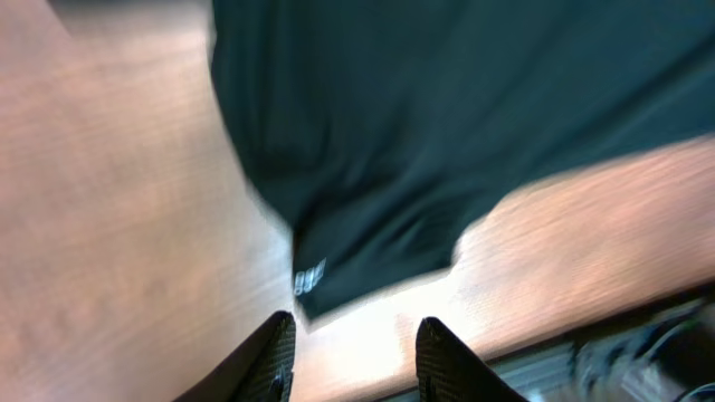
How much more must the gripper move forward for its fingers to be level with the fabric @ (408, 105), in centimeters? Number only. 17.6
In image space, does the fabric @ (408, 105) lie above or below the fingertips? above
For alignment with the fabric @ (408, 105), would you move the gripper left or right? right
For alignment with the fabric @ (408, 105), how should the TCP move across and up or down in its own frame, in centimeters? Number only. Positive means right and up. (3.4, 2.3)
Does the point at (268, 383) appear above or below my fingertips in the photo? below
